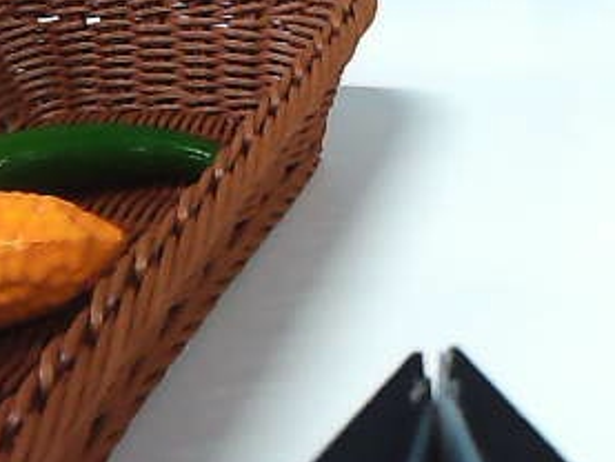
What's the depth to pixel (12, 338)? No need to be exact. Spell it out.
Thirty-two centimetres
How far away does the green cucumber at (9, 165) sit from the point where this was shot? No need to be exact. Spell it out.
Thirty-six centimetres
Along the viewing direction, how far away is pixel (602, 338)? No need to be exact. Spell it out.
Twenty-nine centimetres
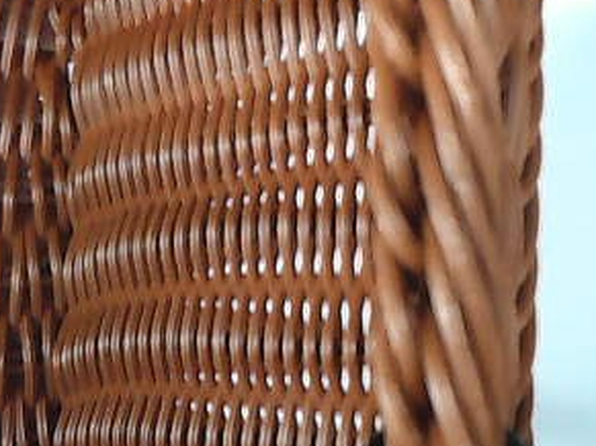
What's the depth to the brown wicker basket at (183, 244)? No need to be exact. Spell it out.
Twenty-three centimetres
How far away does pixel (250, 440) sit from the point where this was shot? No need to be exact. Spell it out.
Twenty-one centimetres
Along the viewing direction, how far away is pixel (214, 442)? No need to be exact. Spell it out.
Twenty-one centimetres
